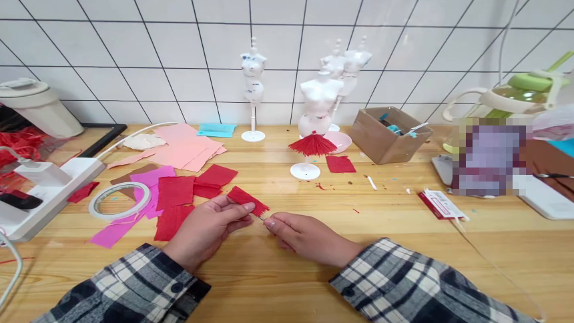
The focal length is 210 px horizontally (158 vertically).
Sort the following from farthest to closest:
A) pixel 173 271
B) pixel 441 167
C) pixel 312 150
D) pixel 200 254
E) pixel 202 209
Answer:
pixel 441 167 > pixel 312 150 > pixel 202 209 > pixel 200 254 > pixel 173 271

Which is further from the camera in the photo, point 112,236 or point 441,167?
point 441,167

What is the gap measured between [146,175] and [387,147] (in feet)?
1.616

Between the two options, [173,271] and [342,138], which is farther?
[342,138]

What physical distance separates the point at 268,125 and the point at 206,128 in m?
0.174

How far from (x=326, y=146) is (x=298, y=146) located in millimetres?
47

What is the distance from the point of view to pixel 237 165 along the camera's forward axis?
450 millimetres

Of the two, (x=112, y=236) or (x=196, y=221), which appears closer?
(x=196, y=221)

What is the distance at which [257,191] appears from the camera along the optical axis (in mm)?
395

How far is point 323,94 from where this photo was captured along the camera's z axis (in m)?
0.281

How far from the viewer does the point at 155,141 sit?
0.482 metres

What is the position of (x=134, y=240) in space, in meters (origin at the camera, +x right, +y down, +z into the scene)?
(-0.230, 0.157, 0.288)

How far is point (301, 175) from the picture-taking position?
43.4 centimetres

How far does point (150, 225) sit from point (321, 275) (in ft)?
0.906

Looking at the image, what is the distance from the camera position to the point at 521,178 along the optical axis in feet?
1.286

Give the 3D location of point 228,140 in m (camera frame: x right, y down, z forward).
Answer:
(-0.153, -0.072, 0.533)

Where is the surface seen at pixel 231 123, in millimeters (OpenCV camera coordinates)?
(-163, -147, 604)

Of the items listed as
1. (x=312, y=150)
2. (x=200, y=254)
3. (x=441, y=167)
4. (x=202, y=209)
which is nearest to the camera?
(x=200, y=254)

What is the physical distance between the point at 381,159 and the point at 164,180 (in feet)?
1.484

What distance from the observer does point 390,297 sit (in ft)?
0.674

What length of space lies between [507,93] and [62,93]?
0.949m

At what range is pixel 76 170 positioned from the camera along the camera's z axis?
36.1cm

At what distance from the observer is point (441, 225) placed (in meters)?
0.359
